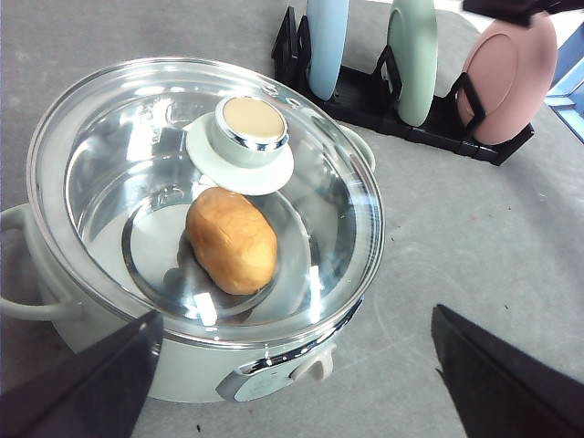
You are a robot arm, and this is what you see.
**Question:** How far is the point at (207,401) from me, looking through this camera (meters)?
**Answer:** 0.312 meters

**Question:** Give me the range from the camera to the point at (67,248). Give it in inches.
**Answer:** 8.9 inches

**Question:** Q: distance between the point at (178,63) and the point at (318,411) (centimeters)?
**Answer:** 31.8 centimeters

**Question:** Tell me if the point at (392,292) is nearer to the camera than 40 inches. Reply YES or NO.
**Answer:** YES

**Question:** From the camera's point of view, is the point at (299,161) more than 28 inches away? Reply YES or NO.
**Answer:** NO

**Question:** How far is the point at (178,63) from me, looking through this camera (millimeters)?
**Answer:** 334 millimeters

